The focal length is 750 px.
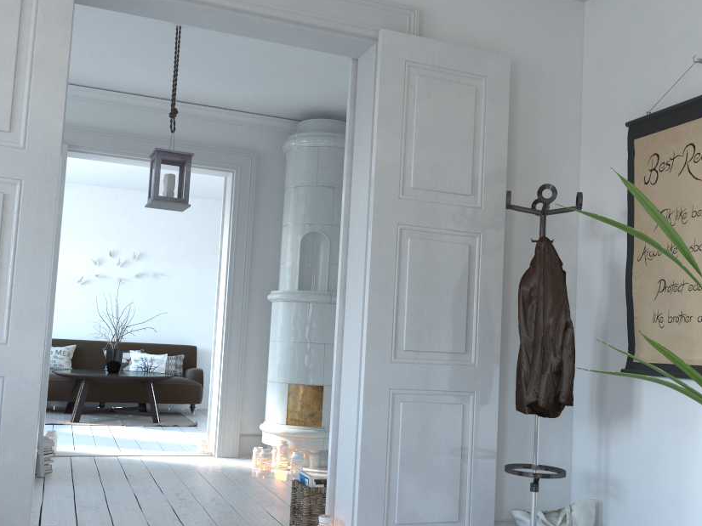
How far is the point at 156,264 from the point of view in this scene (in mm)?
9858

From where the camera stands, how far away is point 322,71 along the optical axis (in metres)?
5.23

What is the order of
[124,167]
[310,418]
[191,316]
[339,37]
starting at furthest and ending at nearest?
[191,316]
[124,167]
[310,418]
[339,37]

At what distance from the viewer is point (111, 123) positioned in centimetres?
593

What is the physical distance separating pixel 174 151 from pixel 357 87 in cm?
134

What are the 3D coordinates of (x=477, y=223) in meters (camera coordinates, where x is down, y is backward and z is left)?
(-0.18, -3.45, -0.58)

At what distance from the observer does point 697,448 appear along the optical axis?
2940 millimetres

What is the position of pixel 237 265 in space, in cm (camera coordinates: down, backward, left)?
(2, -615, 92)

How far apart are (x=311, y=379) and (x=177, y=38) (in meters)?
2.61

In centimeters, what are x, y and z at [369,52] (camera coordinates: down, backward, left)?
(-97, -350, -9)

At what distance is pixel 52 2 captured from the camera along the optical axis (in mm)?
2859

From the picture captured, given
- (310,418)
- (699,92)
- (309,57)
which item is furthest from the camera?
(310,418)

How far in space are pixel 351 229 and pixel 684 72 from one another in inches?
62.0

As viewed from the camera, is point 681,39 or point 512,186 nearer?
point 681,39

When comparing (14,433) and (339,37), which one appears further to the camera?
(339,37)

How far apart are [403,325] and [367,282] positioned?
251 mm

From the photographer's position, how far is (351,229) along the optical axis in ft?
11.5

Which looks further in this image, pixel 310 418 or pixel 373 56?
pixel 310 418

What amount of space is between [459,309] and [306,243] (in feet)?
9.01

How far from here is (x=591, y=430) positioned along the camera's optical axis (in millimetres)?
3521

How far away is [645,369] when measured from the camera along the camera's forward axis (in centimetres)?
320

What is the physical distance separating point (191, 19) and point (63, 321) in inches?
275

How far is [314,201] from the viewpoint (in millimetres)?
5919
